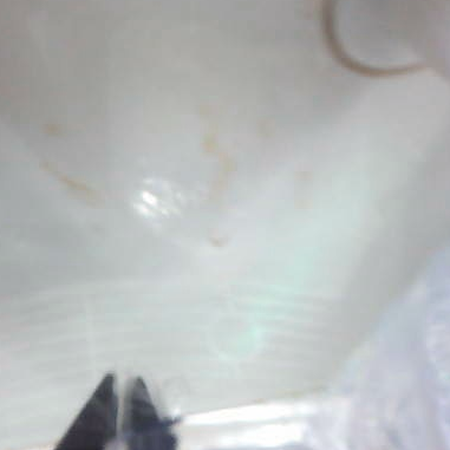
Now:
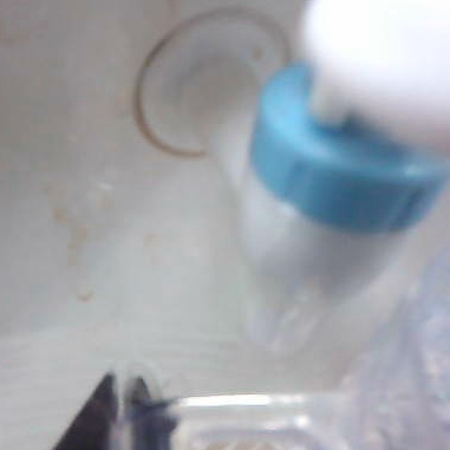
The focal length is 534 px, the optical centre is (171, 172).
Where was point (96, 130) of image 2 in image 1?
[273, 35]
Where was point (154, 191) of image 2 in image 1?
[321, 120]
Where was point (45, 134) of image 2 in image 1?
[214, 37]
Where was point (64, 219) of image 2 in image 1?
[214, 148]
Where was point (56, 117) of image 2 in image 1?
[231, 14]
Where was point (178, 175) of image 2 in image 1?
[355, 100]
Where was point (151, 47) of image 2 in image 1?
out of view
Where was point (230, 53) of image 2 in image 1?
out of view
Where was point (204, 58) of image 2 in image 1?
out of view
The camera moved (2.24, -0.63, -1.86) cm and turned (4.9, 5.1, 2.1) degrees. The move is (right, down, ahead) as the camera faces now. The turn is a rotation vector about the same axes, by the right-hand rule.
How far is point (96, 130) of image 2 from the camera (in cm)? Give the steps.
In image 1: (273, 35)
Lens distortion: small
Without the rotation = (273, 35) rotated by (-4.9, -5.1, -2.1) degrees = (219, 81)
Shift in x = 219 - 96 = 123 px
Pixels from centre = 219 - 171 = 48 px
Depth = (focal length * move right - pixels from centre * move ahead) / shift = (534 * 2.24 - 48 * (-1.86)) / 123 = (1196.16 - (-89.28)) / 123 = 1285.44 / 123 = 10.5 cm
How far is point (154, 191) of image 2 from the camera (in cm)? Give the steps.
In image 1: (321, 120)
Lens distortion: small
Without the rotation = (321, 120) rotated by (-4.9, -5.1, -2.1) degrees = (269, 162)
Shift in x = 269 - 154 = 115 px
Pixels from centre = 269 - 171 = 98 px
Depth = (focal length * move right - pixels from centre * move ahead) / shift = (534 * 2.24 - 98 * (-1.86)) / 115 = (1196.16 - (-182.28)) / 115 = 1378.44 / 115 = 12.0 cm
